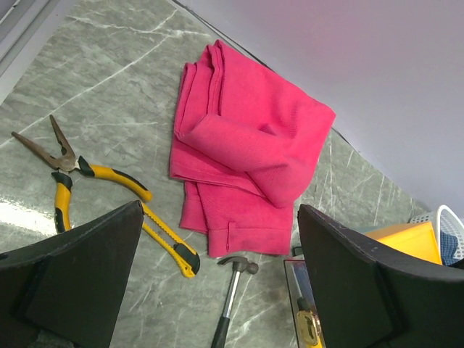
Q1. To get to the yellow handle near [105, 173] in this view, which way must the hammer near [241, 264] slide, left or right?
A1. left

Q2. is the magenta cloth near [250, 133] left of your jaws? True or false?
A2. false

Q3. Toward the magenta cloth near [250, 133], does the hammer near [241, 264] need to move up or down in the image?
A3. up

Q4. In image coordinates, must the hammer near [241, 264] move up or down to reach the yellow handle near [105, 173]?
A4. up

